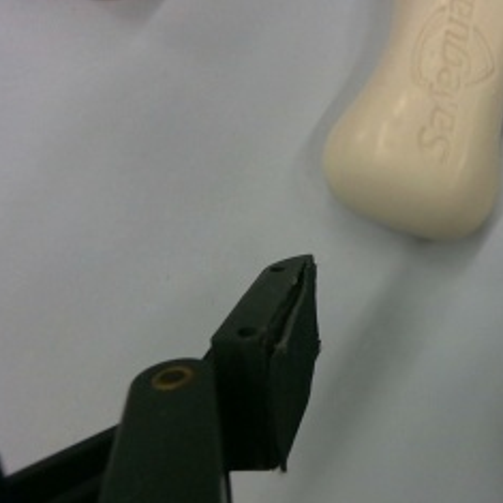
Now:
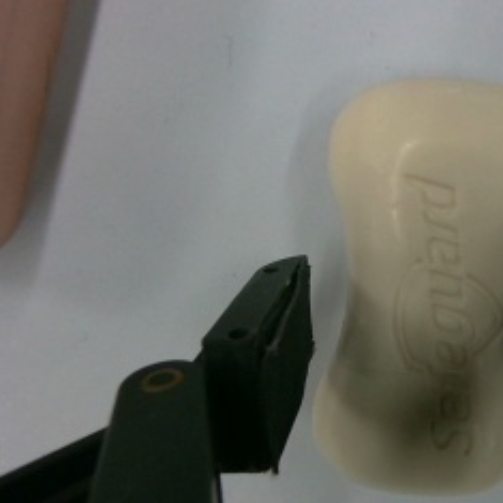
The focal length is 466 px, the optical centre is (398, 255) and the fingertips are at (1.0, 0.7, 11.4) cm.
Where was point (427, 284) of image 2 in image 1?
[445, 27]
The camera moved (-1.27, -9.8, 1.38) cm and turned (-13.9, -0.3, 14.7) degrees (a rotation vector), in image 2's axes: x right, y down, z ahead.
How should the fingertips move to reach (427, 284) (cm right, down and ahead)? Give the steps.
Same point in image 1: (445, 27)
Lens distortion: small
With the camera's turn undone = (445, 27) rotated by (13.9, 0.3, -14.7) degrees = (370, -141)
Shift in y = -141 − 284 = -425 px
Pixels from centre = -141 − 255 = -396 px
Depth = (focal length × move down − pixels from centre × move ahead) / shift = (466 × (-9.8) − (-396) × 1.38) / (-425) = (-4566.8 − (-546.48)) / (-425) = -4020.32 / (-425) = 9.5 cm
Right of the camera = (x − centre x) × depth / focal length = (427 − 398) × 9.5 / 466 = 0.6 cm
Down from the camera = (y − centre y) × depth / focal length = (284 − 255) × 9.5 / 466 = 0.6 cm
From the fingertips = (right, down, depth) − fingertips = (0.6, 0.6, 9.5) − (1.0, 0.7, 11.4) = (-0.4, -0.1, -1.9) cm
Would the fingertips close on that exact spot? yes
